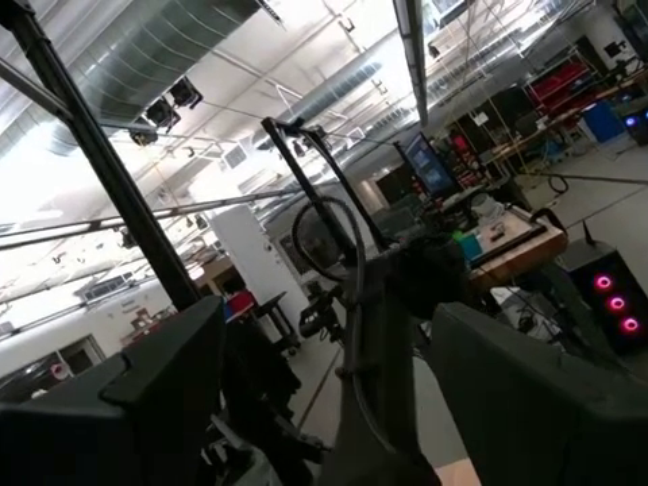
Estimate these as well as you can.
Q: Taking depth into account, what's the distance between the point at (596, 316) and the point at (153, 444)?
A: 2.56 metres
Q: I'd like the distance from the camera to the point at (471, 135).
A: 5.35 metres
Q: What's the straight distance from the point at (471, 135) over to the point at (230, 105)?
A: 2.87 metres
